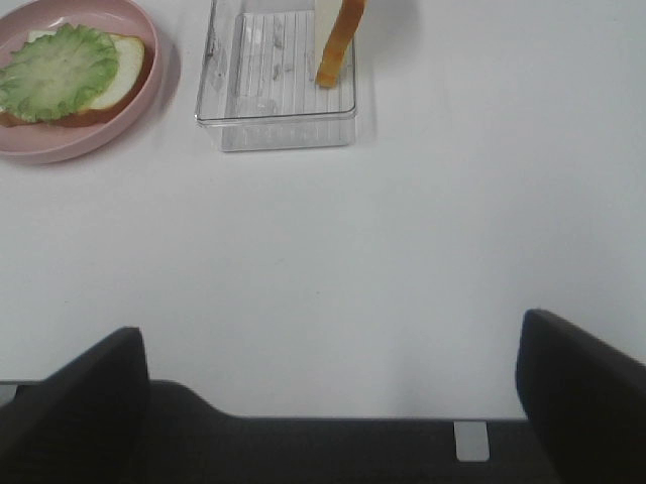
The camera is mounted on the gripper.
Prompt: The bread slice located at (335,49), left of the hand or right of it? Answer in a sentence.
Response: Relative to the gripper, the bread slice located at (335,49) is on the right.

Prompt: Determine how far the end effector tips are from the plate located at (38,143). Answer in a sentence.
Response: The Euclidean distance from the gripper fingertips to the plate is 17.1 inches.

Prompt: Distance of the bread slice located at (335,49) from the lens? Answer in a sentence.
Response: Relative to the camera, the bread slice located at (335,49) sits at a depth of 16.6 inches.

